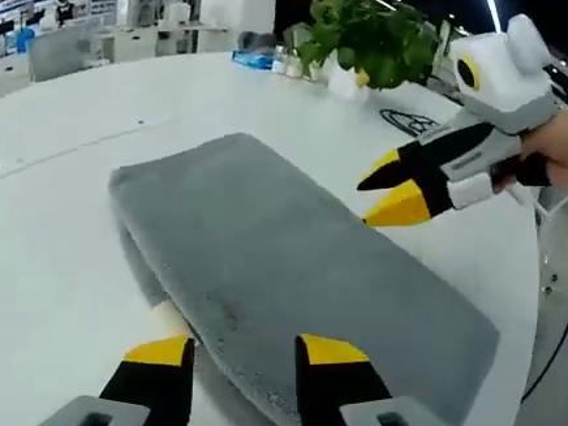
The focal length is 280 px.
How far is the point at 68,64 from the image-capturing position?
1.375 m

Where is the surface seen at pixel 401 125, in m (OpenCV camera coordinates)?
(0.274, -0.198, 0.572)

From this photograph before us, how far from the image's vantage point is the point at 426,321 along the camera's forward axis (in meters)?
0.178

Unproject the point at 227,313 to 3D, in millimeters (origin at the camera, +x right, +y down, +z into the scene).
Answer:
(-34, 61, 158)

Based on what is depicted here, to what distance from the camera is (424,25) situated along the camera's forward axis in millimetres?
521

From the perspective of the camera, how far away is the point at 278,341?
0.493 feet

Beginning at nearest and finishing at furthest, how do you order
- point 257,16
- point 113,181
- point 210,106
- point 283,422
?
1. point 283,422
2. point 113,181
3. point 210,106
4. point 257,16

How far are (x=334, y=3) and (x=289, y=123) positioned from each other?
0.435 metres

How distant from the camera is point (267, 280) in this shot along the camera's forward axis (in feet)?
0.602

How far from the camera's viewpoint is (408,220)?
0.183 m

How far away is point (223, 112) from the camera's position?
1.430 feet

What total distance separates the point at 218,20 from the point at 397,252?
11.044ft

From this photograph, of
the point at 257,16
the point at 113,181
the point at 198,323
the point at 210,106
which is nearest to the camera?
the point at 198,323

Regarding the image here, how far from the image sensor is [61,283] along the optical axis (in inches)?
6.02

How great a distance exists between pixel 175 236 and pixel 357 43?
0.586 metres

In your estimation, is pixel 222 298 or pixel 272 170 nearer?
pixel 222 298

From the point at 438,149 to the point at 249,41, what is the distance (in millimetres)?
795

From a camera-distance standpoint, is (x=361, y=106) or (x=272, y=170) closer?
(x=272, y=170)

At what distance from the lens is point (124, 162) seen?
0.282m

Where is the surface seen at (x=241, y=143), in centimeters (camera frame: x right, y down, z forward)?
(-4.9, -8.1, 31.3)

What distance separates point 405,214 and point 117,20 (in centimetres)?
391.5

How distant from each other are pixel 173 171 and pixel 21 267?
0.574 ft

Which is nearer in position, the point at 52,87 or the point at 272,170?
the point at 272,170
